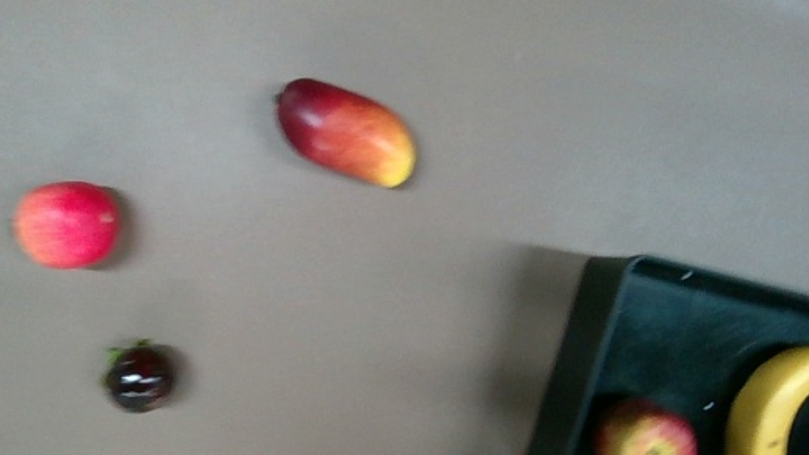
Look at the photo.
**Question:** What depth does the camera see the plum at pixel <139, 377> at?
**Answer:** 52.0 cm

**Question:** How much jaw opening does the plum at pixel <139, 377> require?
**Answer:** 5.7 cm

